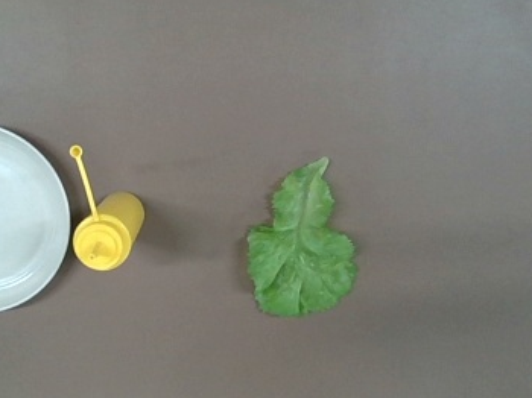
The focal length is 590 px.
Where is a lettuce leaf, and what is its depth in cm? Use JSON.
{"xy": [301, 246], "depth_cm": 61.0}
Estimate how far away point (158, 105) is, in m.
0.603
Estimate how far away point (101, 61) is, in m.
0.596
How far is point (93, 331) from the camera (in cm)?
64.3
